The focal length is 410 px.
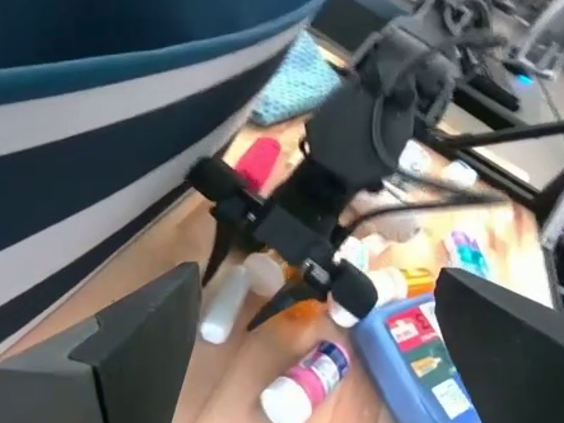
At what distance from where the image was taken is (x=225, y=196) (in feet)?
1.11

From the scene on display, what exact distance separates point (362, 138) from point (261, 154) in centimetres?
28.3

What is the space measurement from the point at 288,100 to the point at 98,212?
49.7 cm

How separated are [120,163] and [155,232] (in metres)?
0.23

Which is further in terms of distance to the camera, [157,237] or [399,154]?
[157,237]

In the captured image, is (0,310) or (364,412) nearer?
(0,310)

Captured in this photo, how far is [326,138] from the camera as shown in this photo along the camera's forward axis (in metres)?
0.26

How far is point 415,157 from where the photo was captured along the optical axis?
2.203 feet

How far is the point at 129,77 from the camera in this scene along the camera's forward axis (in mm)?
138

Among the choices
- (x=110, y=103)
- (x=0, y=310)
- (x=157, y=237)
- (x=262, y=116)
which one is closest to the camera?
(x=110, y=103)

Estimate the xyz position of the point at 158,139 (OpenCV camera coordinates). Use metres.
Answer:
(-0.063, -0.037, 0.210)

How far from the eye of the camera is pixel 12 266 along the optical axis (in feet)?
0.64

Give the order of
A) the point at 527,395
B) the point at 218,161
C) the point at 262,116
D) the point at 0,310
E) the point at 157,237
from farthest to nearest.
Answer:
the point at 262,116
the point at 157,237
the point at 218,161
the point at 0,310
the point at 527,395

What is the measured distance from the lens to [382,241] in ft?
1.75

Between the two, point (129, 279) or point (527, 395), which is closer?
point (527, 395)

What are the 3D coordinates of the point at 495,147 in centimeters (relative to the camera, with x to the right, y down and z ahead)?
(47.9, -14.4, 92.0)

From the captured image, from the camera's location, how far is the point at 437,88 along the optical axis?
0.30 m

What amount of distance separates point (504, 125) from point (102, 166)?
1.08 meters

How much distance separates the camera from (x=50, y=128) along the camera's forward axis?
5.10 inches

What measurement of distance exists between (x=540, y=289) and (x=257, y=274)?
48.5 cm

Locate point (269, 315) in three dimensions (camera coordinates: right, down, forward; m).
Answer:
(-0.011, 0.090, 0.357)

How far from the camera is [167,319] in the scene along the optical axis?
0.08 m

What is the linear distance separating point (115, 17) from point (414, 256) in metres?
0.48
